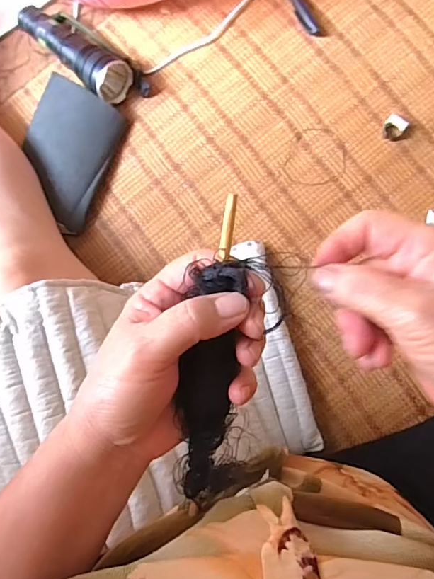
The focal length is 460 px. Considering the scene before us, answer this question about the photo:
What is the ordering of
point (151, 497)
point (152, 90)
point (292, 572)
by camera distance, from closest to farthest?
point (292, 572), point (151, 497), point (152, 90)

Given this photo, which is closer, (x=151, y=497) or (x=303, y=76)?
(x=151, y=497)

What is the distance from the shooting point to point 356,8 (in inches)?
21.07

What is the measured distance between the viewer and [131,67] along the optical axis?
21.28 inches

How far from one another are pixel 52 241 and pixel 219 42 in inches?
11.66

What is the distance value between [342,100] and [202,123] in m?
0.16

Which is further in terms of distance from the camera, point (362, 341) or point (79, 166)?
point (79, 166)

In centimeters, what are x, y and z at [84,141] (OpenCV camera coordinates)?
(-14.7, -16.3, 52.7)

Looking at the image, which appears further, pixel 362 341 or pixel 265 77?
pixel 265 77

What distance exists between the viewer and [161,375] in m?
0.22

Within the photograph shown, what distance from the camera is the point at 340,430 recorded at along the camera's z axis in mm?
478

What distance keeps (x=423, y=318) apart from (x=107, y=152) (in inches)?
16.95

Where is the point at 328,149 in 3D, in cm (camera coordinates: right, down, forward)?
(12.2, -15.1, 51.4)

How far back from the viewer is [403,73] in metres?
0.52

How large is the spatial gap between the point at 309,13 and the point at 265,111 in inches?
4.66

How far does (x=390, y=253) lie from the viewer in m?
0.24

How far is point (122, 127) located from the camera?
54.2cm

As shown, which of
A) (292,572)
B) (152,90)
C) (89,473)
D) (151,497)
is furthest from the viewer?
(152,90)

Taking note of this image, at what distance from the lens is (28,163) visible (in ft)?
1.70

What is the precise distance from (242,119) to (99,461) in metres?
0.41

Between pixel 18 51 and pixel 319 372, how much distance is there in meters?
0.54

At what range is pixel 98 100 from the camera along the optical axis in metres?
0.53

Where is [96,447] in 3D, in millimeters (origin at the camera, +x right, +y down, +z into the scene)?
(-62, 81, 231)
